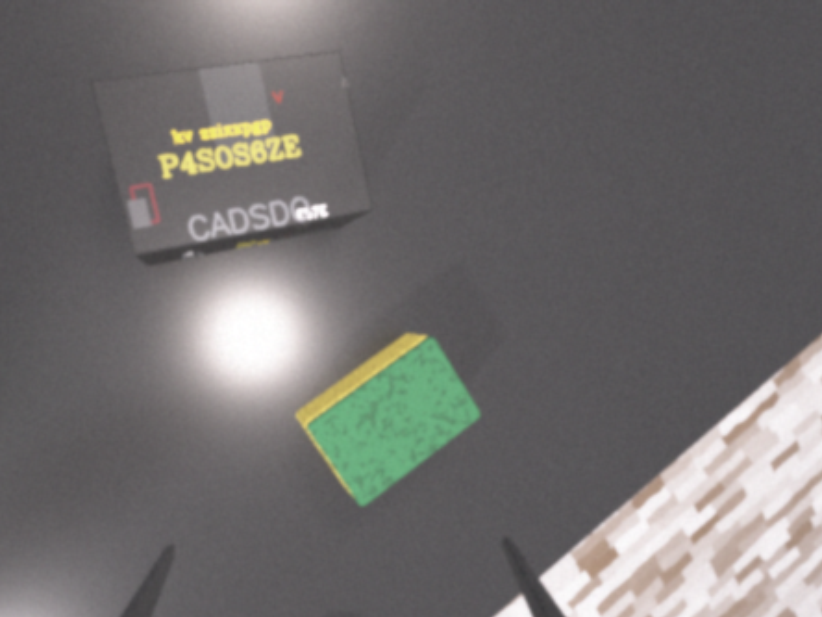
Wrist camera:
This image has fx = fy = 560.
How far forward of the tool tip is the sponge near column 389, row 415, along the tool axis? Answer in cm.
13.7 cm
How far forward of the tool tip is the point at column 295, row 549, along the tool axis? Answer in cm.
14.8 cm
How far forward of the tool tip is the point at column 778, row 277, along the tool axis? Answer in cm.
26.1 cm
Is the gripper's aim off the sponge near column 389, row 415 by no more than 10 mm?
nope
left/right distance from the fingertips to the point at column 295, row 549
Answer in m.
left 0.025 m
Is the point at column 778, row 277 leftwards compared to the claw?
nope
